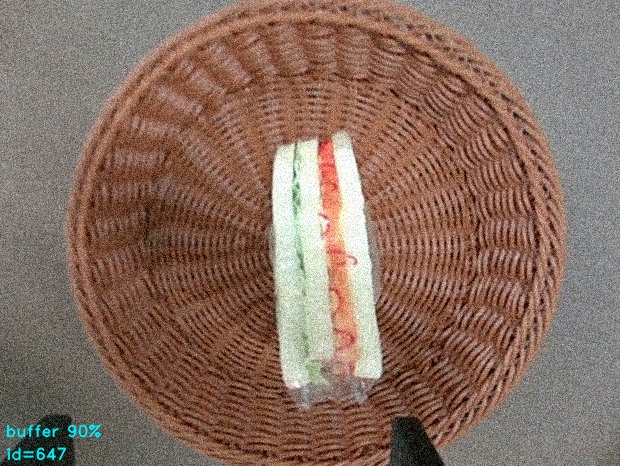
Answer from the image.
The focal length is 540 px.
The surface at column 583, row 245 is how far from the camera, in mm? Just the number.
370
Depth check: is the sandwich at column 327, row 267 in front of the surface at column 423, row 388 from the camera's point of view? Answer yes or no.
yes
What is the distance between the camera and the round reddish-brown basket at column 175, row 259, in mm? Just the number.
363
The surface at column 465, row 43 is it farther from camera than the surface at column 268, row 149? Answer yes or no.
no
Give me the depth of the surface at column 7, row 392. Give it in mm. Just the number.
396
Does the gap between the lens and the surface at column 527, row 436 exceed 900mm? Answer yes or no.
no
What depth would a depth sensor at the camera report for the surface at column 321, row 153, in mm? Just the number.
320
